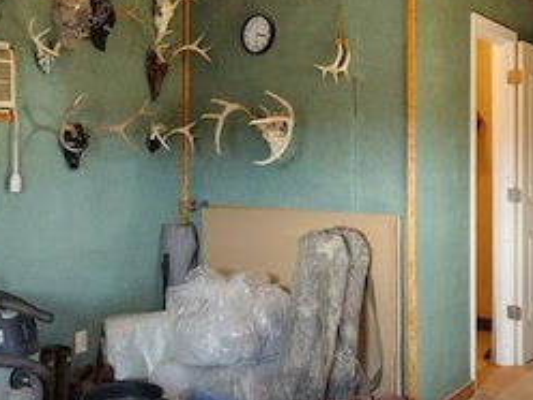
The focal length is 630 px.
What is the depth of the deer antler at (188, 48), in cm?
407.0
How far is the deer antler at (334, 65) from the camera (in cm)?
341.0
